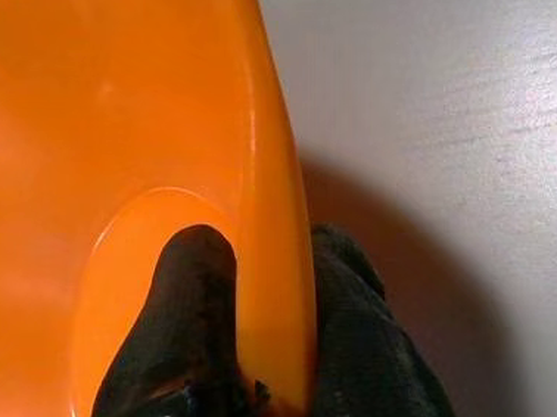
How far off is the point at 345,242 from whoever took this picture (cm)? 9 centimetres.
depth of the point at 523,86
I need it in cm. 12 centimetres.
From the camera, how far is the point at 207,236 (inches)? 3 inches.
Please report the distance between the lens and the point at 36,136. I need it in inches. 7 inches.
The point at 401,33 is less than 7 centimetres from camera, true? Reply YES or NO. NO.
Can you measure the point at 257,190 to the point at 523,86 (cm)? 8 centimetres.
